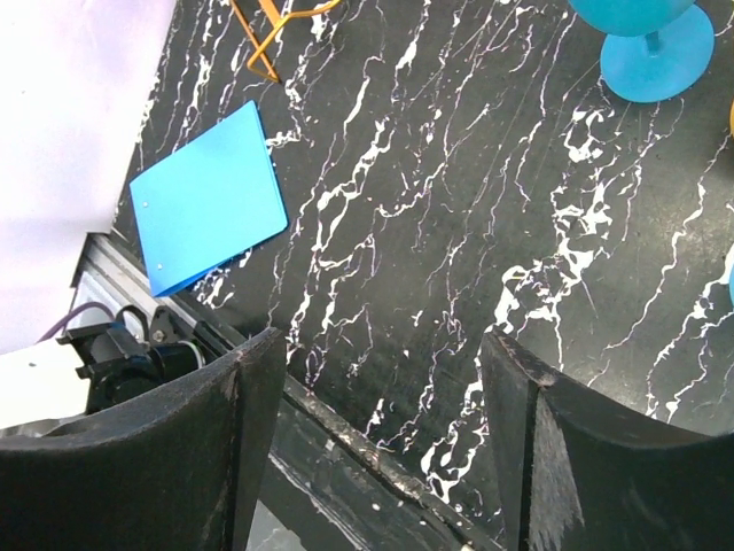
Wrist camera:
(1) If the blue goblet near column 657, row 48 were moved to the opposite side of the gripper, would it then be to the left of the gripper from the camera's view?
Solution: yes
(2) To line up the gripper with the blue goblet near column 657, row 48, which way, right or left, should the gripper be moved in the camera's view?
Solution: right
